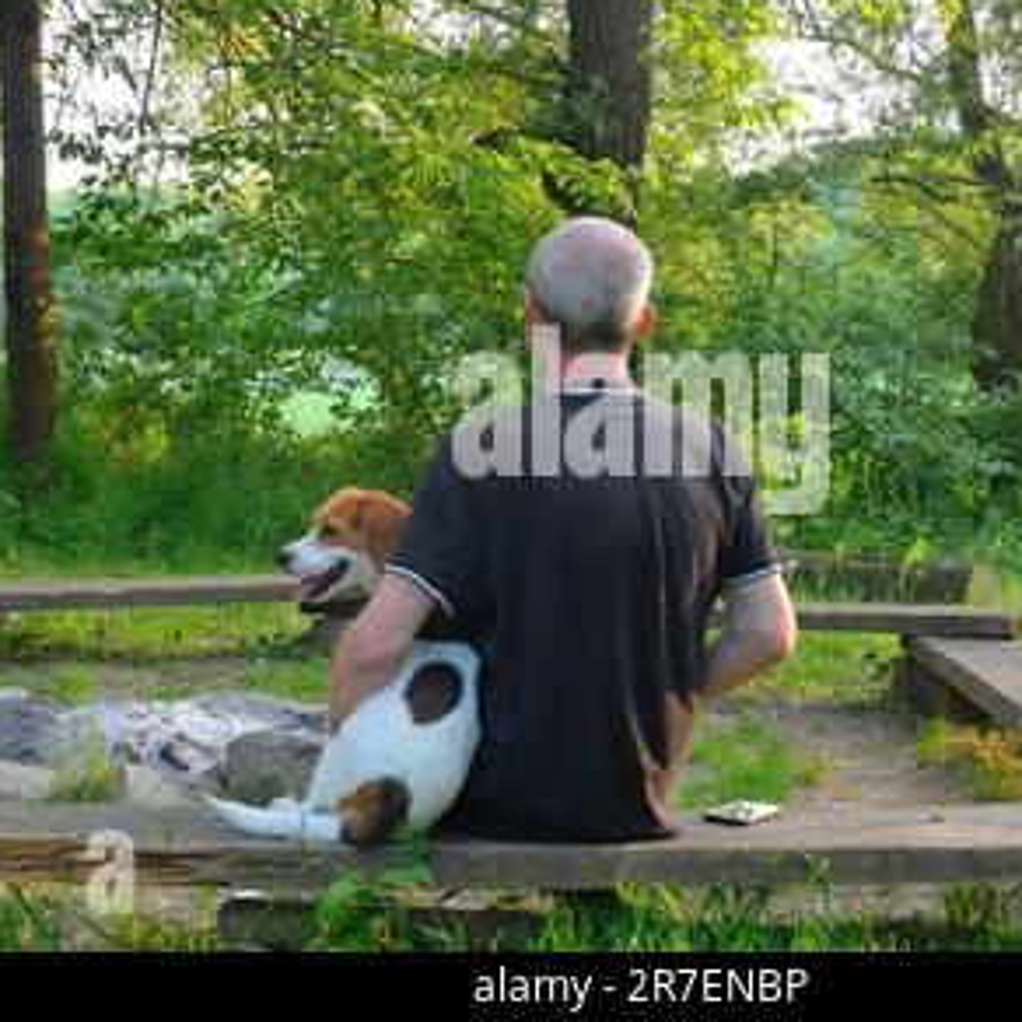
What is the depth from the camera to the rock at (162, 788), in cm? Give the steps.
Opposite edges: (124, 779), (198, 797)
Actual size parallel to the image plane ≈ 23.4 cm
Apparent size = √((198 - 124)² + (797 - 779)²) = 76 px
Focal length ≈ 1880 px
Distance = focal length × actual size / apparent size = 1880 × 23.4 / 76 = 578.8 cm
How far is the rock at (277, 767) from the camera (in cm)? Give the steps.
Opposite edges: (219, 767), (314, 767)
Actual size parallel to the image plane ≈ 27.5 cm
Apparent size = 314 - 219 = 95 px
Distance = focal length × actual size / apparent size = 1880 × 27.5 / 95 = 544.2 cm
